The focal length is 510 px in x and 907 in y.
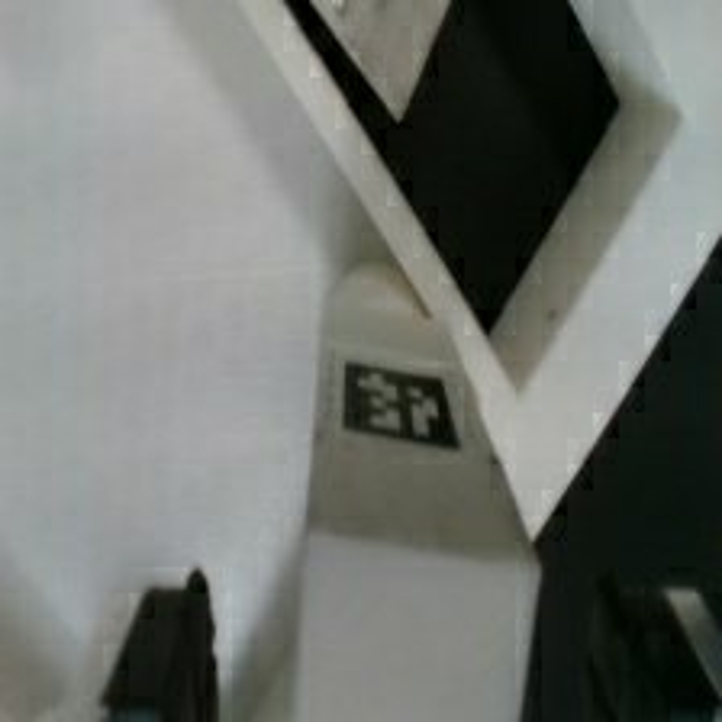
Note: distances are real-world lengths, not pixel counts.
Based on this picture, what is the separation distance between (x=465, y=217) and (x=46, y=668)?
0.515 ft

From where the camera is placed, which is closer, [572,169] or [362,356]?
[362,356]

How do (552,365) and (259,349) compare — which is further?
(259,349)

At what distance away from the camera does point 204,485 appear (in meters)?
0.16

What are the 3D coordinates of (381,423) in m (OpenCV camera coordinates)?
(0.003, 0.006, 0.083)

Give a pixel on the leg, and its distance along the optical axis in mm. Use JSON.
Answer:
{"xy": [404, 485], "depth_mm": 71}

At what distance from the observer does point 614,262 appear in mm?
124

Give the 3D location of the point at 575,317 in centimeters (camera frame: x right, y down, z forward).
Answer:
(5.1, -0.5, 12.6)

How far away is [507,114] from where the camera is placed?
0.475ft

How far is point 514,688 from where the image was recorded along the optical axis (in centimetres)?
6.4

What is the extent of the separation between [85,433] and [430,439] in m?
0.12

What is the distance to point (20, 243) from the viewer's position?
0.465 feet

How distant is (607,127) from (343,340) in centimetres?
9.1

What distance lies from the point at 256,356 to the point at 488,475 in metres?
0.09

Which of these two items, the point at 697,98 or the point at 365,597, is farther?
the point at 697,98

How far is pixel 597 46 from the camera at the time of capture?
13.9 cm

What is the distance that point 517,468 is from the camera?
13.2 cm

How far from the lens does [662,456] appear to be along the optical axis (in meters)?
0.17
